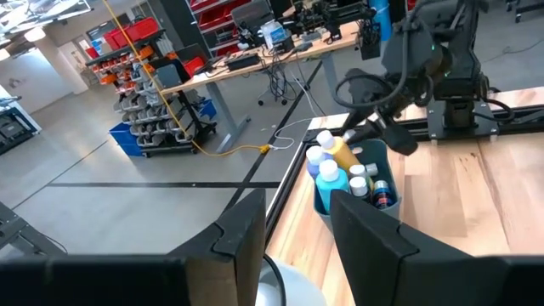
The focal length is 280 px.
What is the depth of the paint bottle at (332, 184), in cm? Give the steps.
True span ≈ 5.0 cm
Opposite edges: (318, 190), (347, 179)
Apparent span = √((347 − 318)² + (190 − 179)²) = 31 px
Depth = focal length × true span / apparent span = 280 × 5.0 / 31 = 45.2 cm
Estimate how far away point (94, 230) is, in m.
2.46
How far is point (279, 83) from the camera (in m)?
3.71
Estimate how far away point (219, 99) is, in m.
2.92
